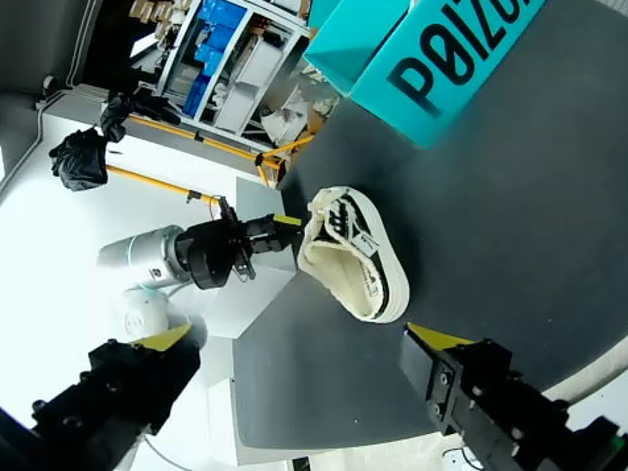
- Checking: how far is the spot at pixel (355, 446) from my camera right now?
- The camera is 32.8 cm from the spot at pixel (355, 446).
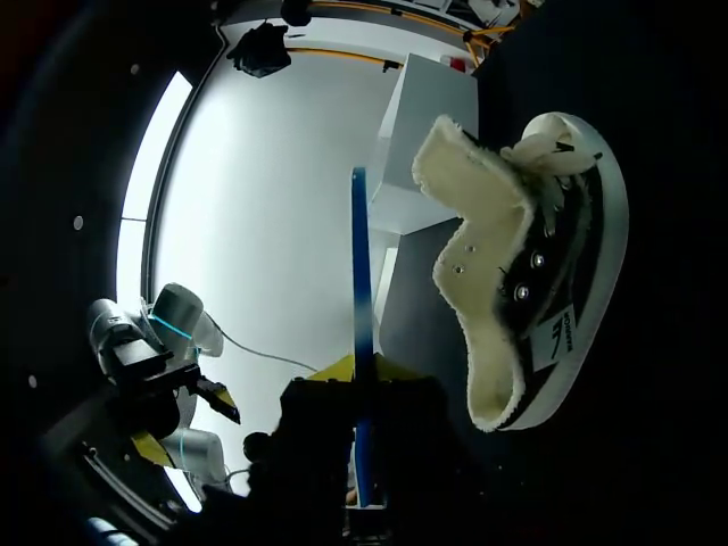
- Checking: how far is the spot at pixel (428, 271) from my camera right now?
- The camera is 45.8 cm from the spot at pixel (428, 271).
